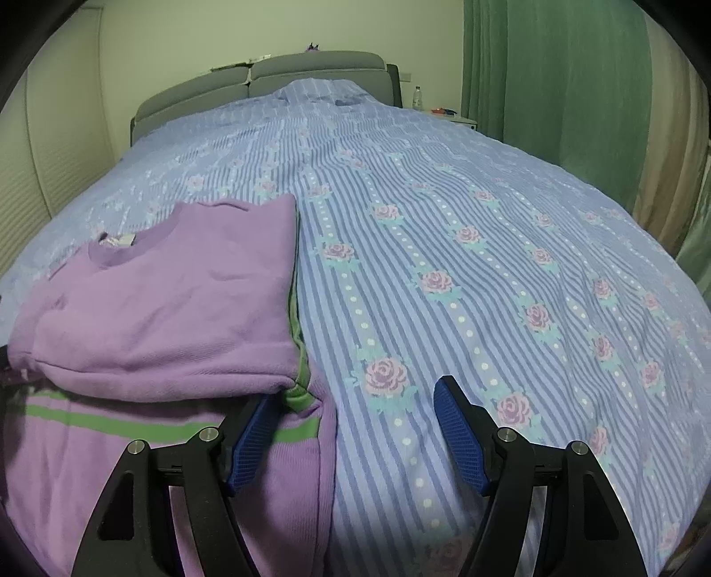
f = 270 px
Q1. Does the bottle fall at a range of less than 100 cm from the camera? Answer 'null' if you can't see it.
A1. No

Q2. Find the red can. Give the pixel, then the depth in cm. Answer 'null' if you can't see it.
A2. null

Q3. Find the depth of pixel column 227, row 400. (in cm)
A3. ~10.4 cm

Q4. From this vantage point, how far off is pixel column 587, row 296, in cm?
A4. ~14.3 cm

Q5. Give the pixel coordinates of the sweater. Answer 'null' if you can't see it.
A5. column 169, row 310

